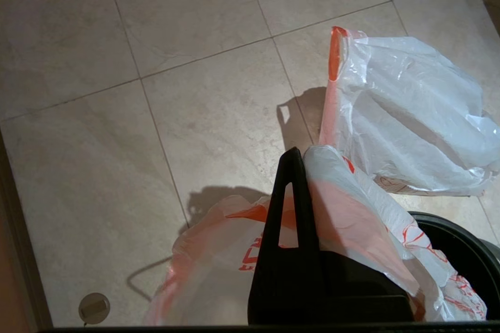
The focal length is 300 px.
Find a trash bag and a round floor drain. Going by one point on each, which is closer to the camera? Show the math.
Trash bag: at (407, 124), depth ≈ 41.2 cm
Round floor drain: at (94, 304), depth ≈ 60.0 cm
Comparison: 41.2 < 60.0
Answer: trash bag
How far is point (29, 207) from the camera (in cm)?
61.5
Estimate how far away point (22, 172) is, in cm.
62.3
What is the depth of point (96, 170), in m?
0.63
